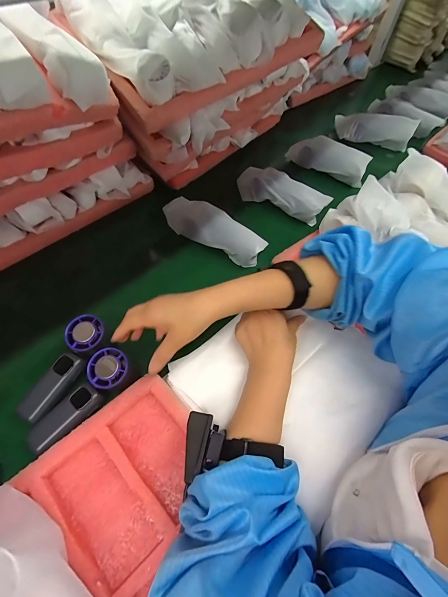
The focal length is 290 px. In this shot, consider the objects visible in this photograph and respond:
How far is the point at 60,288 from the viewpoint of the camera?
0.684 meters

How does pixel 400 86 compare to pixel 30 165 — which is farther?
pixel 400 86

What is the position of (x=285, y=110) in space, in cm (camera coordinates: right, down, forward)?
(17.9, -54.1, 84.0)

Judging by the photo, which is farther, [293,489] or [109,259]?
[109,259]

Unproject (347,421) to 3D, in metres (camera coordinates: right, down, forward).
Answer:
(0.154, 0.154, 0.364)

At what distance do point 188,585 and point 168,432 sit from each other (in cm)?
16.8

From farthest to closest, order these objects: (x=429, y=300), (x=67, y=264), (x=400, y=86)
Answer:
(x=400, y=86) > (x=67, y=264) > (x=429, y=300)

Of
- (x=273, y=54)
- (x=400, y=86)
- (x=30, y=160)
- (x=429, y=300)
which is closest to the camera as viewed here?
(x=429, y=300)

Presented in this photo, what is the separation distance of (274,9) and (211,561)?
0.814m

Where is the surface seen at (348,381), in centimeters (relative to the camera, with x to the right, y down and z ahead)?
(16.7, 11.1, 39.0)

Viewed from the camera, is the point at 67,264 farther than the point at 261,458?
Yes

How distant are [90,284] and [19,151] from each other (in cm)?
32.2

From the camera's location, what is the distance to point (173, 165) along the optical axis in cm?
62.6

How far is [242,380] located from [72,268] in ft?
1.647

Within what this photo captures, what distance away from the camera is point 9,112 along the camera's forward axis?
37.6 centimetres

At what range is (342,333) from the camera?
0.438 metres

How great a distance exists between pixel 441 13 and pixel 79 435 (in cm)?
163.7

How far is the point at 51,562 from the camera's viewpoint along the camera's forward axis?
0.266 metres

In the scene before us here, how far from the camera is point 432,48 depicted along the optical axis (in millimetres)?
1156

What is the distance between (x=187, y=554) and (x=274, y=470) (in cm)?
10.1

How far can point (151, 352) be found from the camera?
0.450m

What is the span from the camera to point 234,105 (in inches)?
23.37

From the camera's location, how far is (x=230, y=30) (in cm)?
49.8
